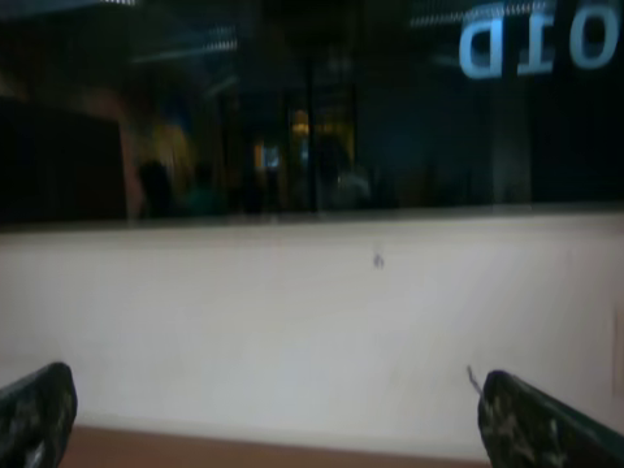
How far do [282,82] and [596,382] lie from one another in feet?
2.255

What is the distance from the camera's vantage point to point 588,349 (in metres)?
0.668

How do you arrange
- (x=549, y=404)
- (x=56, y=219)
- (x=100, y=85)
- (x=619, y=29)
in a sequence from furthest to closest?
(x=56, y=219), (x=100, y=85), (x=619, y=29), (x=549, y=404)

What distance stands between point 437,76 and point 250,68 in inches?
12.25

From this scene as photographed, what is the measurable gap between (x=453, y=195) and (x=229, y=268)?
15.52 inches

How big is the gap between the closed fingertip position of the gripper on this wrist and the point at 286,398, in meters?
0.705

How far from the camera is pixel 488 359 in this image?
0.690 meters

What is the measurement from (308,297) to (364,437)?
264mm

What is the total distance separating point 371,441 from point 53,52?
3.069ft

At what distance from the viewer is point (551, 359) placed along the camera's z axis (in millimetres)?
677

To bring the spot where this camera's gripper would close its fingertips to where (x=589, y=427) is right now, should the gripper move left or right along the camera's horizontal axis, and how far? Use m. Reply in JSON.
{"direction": "right", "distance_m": 0.051}

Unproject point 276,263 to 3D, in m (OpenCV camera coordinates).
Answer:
(-0.062, 0.050, 0.723)

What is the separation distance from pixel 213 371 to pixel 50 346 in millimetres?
355

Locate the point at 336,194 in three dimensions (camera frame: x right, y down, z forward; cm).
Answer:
(4.0, -6.8, 73.1)

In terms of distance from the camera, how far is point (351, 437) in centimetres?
73.9

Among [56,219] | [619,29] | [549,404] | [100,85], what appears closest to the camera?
[549,404]

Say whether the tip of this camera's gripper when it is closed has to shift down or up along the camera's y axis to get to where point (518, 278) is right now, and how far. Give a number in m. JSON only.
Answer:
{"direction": "down", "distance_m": 0.034}

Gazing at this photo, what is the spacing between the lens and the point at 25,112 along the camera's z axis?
0.811m

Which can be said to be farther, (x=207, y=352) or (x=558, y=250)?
(x=207, y=352)

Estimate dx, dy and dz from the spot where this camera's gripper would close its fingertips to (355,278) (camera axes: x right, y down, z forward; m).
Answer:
(0.078, 0.040, 0.611)

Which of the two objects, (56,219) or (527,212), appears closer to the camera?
(527,212)

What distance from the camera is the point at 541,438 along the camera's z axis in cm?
7.6

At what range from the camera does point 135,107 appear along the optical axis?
0.770 meters

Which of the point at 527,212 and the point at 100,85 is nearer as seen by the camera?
the point at 527,212

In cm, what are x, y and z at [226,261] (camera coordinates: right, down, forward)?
(-15.1, 4.9, 73.6)

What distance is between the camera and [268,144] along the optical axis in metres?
0.740

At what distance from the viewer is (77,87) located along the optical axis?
2.573 feet
